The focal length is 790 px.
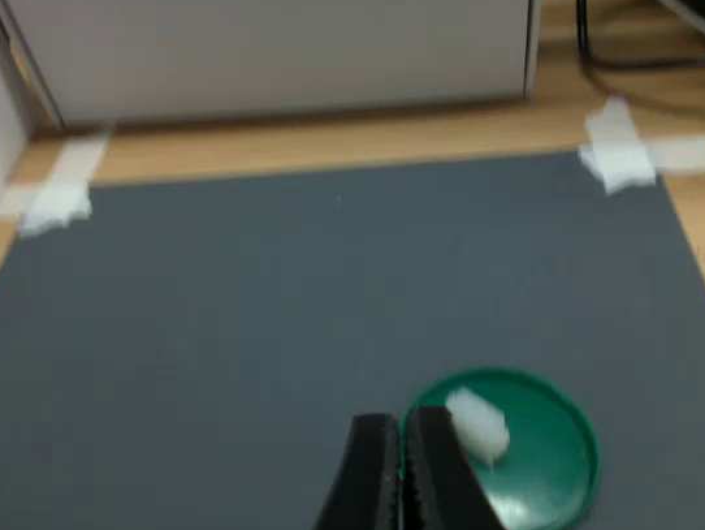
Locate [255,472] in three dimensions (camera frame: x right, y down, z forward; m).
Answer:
(-0.044, 0.095, 0.365)

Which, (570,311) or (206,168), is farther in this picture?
(206,168)

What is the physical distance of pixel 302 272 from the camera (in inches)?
17.91

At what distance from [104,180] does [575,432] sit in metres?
0.360

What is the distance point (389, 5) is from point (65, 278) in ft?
0.861

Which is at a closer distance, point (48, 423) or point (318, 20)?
point (48, 423)

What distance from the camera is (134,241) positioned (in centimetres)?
49.7

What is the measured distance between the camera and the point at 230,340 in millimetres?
426

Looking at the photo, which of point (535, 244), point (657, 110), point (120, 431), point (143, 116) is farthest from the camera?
point (143, 116)

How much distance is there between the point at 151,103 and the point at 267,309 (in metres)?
0.224

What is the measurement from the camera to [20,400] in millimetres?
418

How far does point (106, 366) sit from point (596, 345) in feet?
0.833

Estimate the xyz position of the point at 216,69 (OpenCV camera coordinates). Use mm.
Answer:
(-95, -136, 552)

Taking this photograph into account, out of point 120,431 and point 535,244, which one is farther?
point 535,244

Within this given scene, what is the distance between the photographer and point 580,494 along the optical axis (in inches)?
13.02

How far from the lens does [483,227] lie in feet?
1.508

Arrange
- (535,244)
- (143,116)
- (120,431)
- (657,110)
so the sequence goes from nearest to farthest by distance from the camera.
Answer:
(120,431) → (535,244) → (657,110) → (143,116)

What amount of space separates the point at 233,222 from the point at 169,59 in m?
0.137

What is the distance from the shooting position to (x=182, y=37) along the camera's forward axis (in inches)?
21.13

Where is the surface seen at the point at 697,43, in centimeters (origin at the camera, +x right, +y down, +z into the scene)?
(24.5, -15.7, 56.0)

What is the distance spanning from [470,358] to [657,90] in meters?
0.259

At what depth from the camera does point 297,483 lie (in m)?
0.357

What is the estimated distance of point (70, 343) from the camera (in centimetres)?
44.2
